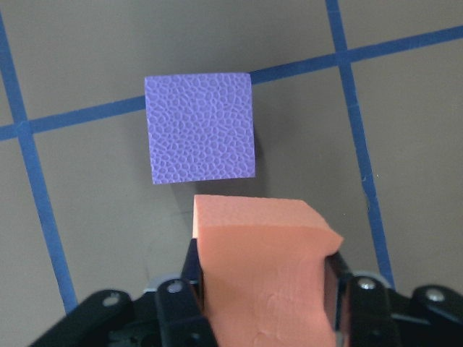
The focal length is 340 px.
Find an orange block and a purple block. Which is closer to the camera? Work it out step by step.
Orange block: pixel (264, 247), depth ~ 12.5 cm
Purple block: pixel (198, 113), depth ~ 18.9 cm
Depths: 12.5 < 18.9
Answer: orange block
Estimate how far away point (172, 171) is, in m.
0.189
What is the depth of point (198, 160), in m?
0.191
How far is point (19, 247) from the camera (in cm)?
24.3
